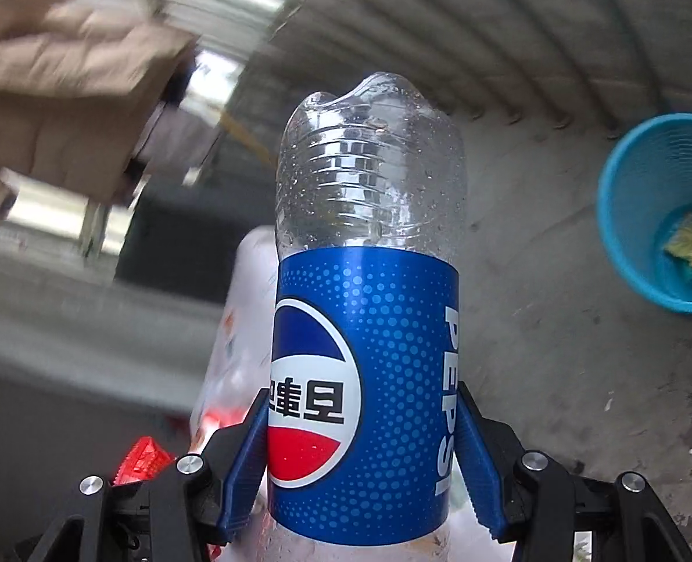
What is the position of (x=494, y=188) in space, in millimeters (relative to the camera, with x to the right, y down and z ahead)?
(364, -233, 815)

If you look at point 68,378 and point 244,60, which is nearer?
point 68,378

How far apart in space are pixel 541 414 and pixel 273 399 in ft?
2.096

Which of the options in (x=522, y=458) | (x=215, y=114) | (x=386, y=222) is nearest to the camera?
(x=522, y=458)

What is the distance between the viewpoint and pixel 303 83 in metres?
1.449

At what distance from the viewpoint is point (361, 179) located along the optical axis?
0.349 feet

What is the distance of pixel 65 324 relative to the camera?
0.926m

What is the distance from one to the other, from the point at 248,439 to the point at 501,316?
2.355ft

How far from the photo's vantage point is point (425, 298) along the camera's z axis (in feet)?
0.321

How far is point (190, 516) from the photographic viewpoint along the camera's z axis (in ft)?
0.197

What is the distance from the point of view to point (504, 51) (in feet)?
1.813

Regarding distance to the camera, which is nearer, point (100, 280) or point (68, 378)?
point (68, 378)

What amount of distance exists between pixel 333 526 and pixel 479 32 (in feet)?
2.457

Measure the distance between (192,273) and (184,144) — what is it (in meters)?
0.602

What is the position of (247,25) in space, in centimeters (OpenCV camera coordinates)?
(-33.0, -84.7, 92.8)

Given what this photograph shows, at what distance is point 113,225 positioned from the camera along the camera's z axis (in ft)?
4.956

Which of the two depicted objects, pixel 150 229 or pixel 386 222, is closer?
pixel 386 222

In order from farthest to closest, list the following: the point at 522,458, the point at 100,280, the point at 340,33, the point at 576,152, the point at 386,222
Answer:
the point at 100,280
the point at 340,33
the point at 576,152
the point at 386,222
the point at 522,458

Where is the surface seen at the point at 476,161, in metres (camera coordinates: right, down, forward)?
(0.350, -0.329, 0.889)

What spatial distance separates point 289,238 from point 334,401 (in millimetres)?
55

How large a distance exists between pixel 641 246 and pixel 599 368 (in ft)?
0.735

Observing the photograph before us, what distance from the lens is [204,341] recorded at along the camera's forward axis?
3.856 ft

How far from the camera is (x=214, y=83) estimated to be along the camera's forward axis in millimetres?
1462
